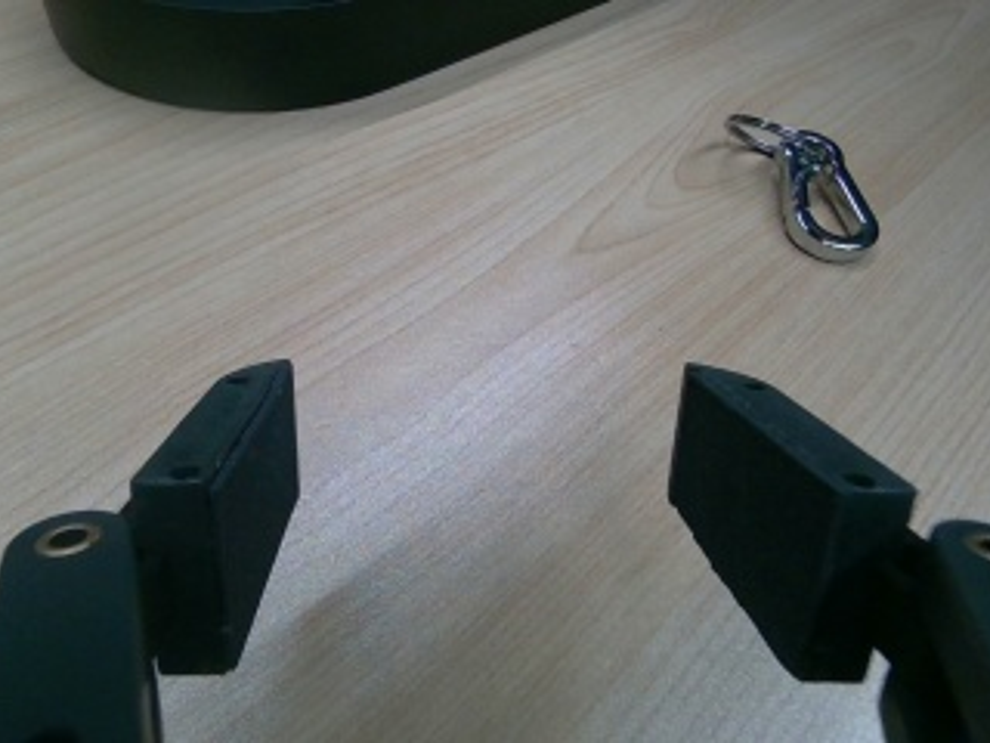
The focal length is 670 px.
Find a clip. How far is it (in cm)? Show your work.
Pixel: (815, 190)
Edge pixels: (773, 120), (852, 261)
Size in the image = √((852 - 773)² + (261 - 120)²) = 162 px
Real size ≈ 4.6 cm
Distance = focal length · real size / size in the image = 670 · 4.6 / 162 = 19.0 cm
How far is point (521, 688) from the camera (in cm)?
11.0
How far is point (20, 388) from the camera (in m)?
0.142
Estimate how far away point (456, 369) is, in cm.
15.1
